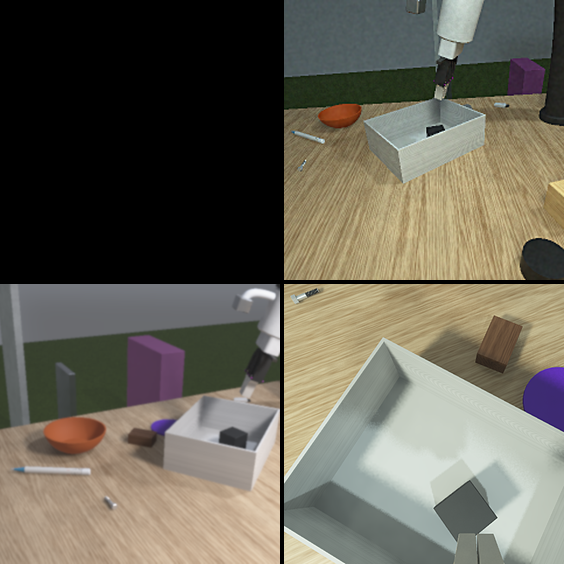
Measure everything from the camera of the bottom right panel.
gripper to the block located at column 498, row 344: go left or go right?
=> Right.
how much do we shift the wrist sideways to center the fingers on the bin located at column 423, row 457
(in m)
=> Left 0.050m.
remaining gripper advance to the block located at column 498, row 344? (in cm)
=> 15.4cm.
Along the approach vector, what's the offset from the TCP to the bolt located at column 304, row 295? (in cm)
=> 17.7cm.
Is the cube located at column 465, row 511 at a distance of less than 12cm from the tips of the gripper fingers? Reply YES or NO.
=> YES.
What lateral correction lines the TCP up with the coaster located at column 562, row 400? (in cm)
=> Right 10.4cm.
